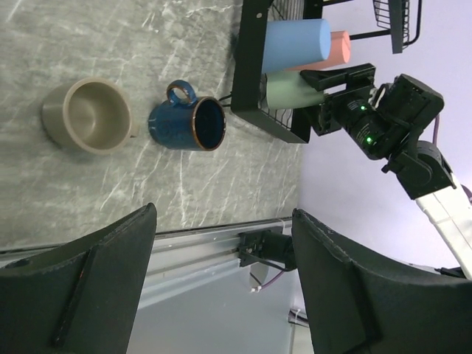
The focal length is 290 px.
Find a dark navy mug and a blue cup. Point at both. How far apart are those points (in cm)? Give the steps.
Dark navy mug: at (190, 123), depth ≈ 31.6 cm
Blue cup: at (300, 42), depth ≈ 43.9 cm
Difference in the image plane ≈ 21.0 cm
Depth difference = 43.9 − 31.6 = 12.3 cm
Total distance = √(difference in the image plane² + depth difference²) = √(21.0² + 12.3²) = 24.3 cm
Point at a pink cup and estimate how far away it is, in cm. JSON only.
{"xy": [340, 54], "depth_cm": 55.6}
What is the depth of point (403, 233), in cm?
77.1
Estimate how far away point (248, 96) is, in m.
0.446
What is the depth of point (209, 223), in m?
0.490
